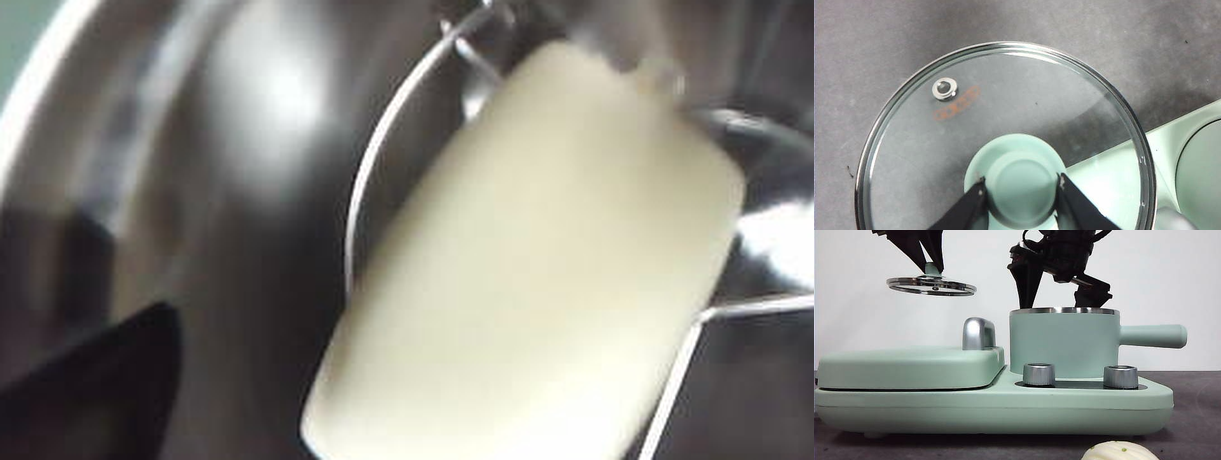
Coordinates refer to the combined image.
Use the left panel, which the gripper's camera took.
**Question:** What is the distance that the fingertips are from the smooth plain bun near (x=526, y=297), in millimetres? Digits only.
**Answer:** 13

